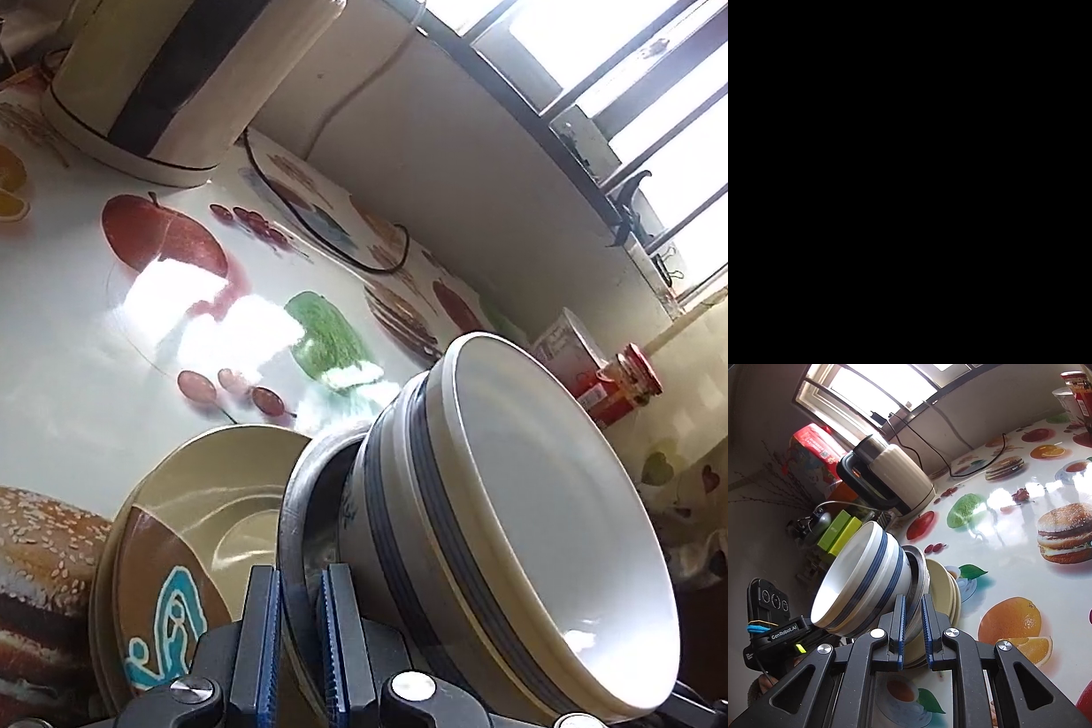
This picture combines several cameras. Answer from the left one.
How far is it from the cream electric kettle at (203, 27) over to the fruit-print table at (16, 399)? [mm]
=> 185 mm
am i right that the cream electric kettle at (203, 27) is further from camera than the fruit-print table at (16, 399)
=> yes
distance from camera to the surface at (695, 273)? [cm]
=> 78.6 cm
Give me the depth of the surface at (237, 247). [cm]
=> 34.5 cm
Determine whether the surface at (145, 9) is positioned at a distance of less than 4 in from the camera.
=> no
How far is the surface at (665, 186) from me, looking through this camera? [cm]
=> 72.8 cm
